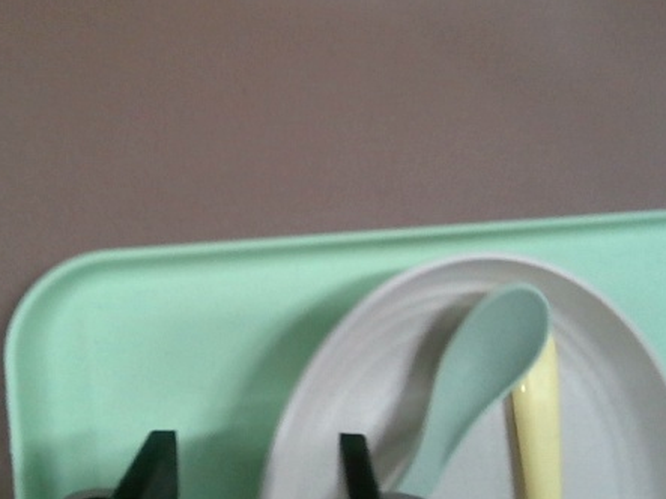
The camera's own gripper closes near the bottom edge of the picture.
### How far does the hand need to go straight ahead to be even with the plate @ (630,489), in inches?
3.3

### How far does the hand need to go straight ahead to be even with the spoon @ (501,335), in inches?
2.2

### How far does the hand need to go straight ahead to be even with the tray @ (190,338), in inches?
1.9

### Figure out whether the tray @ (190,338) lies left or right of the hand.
left

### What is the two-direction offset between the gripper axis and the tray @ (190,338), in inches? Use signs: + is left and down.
[1.1, -1.3]

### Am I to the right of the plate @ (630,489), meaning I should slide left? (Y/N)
N

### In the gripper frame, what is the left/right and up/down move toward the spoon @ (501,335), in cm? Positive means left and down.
[-8.8, -3.1]

